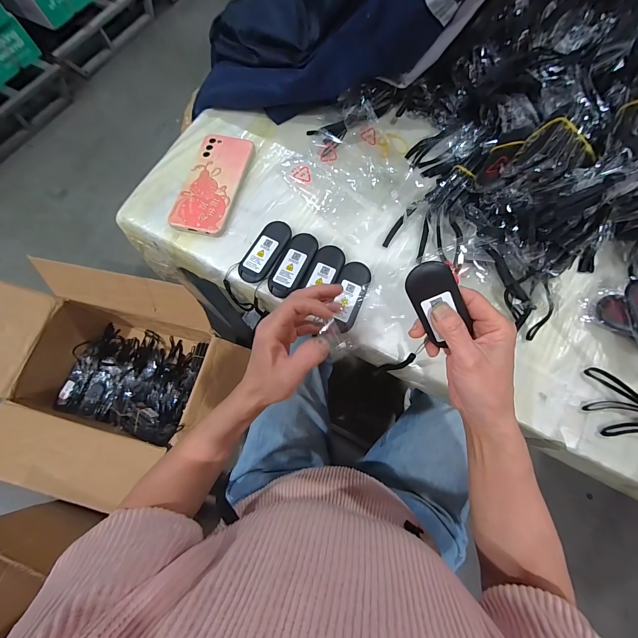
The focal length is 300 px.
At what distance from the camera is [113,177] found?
1284mm

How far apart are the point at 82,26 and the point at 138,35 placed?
230mm

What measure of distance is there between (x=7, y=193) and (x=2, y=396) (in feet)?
3.164

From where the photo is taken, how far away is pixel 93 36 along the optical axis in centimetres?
133.4

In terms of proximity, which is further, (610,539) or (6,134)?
(6,134)

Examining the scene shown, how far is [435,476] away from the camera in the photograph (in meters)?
0.474

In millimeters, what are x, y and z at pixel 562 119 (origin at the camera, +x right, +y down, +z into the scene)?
(240, -197, 294)

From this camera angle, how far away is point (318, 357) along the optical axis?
10.38 inches

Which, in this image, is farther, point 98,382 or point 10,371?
point 98,382

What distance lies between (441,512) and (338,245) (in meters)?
0.429

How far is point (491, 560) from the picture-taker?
12.16 inches

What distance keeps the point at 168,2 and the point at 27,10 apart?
1.943 feet

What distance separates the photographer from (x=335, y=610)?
0.628 ft

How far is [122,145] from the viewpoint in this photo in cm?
132.1

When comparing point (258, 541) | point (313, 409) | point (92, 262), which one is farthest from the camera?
point (92, 262)

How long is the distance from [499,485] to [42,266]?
1018mm

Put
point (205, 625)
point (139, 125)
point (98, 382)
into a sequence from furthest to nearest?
point (139, 125) → point (98, 382) → point (205, 625)

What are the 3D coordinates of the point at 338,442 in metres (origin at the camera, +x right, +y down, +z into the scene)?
(0.042, 0.258, 0.624)

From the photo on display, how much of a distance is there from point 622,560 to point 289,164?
1.254 m

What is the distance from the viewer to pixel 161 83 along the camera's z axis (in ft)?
4.915

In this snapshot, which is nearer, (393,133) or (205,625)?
(205,625)

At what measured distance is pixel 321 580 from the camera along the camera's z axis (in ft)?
0.689

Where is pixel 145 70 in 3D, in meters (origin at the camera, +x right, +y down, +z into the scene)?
(-0.852, -1.219, 1.465)
